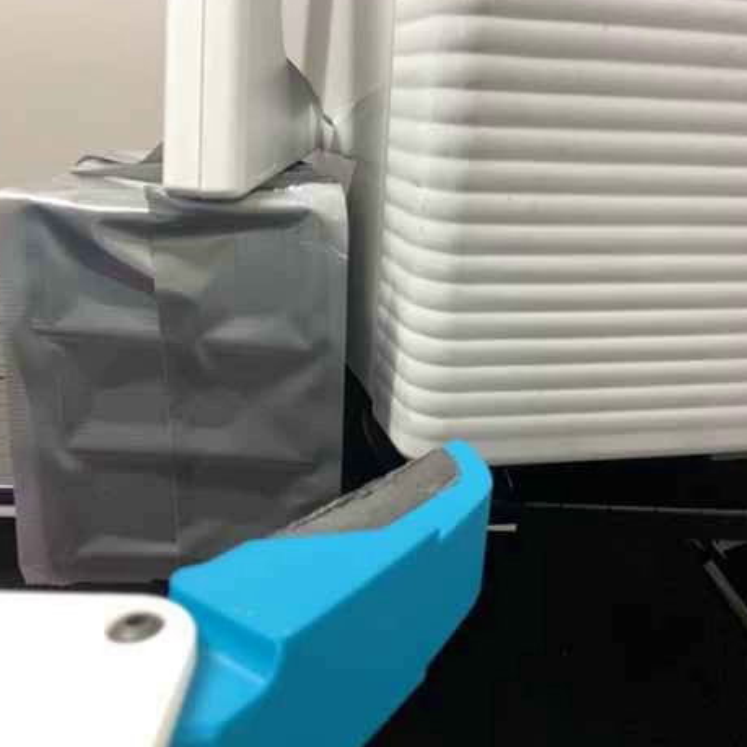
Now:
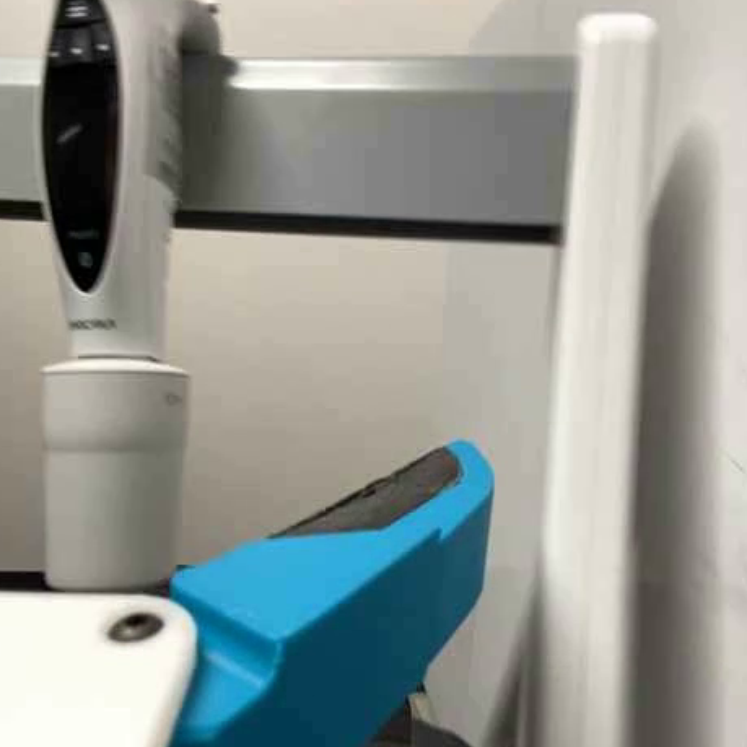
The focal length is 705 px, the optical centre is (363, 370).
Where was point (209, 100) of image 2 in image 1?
out of view
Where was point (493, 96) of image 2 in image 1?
out of view
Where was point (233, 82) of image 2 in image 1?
out of view
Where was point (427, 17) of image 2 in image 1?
out of view
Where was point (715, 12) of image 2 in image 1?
out of view
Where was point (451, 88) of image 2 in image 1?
out of view
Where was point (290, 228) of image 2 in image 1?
out of view
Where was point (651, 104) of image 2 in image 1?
out of view
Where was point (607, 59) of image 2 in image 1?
out of view
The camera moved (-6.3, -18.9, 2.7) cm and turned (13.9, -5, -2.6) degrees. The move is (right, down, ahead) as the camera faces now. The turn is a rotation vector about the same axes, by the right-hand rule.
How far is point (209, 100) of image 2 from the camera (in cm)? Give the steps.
Match in image 1: out of view, so can't triangulate
Depth ≈ 21.3 cm
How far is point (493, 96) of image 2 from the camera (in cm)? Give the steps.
Match in image 1: out of view, so can't triangulate
Depth ≈ 20.0 cm
